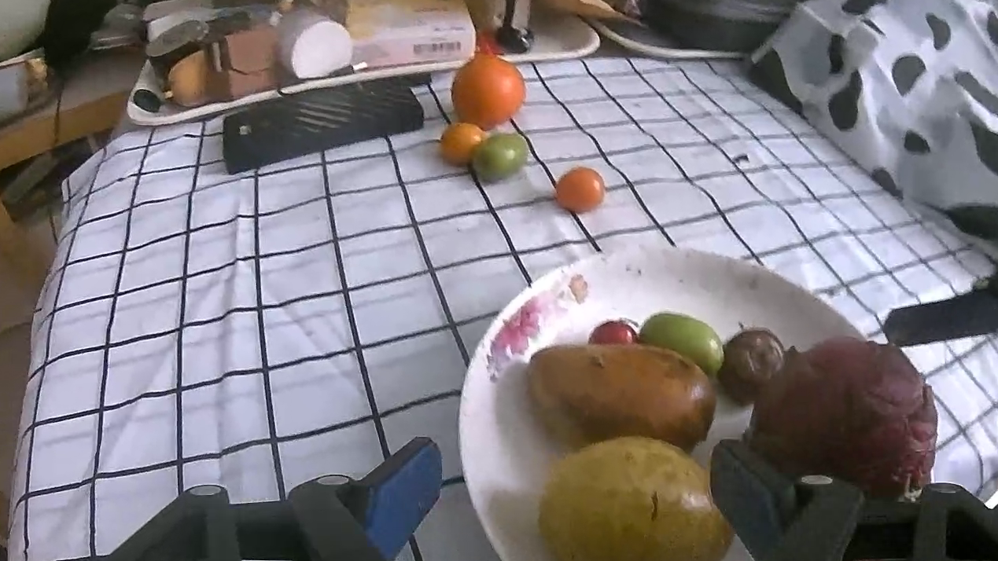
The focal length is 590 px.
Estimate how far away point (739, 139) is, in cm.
44.1
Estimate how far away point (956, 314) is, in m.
0.20
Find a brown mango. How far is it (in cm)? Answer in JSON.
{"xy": [621, 393], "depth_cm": 21.5}
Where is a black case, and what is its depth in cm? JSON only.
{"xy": [320, 127], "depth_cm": 36.3}
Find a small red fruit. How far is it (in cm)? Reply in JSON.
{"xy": [614, 333], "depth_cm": 25.4}
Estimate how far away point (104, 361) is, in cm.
22.7
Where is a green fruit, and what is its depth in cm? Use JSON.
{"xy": [499, 155], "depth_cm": 34.8}
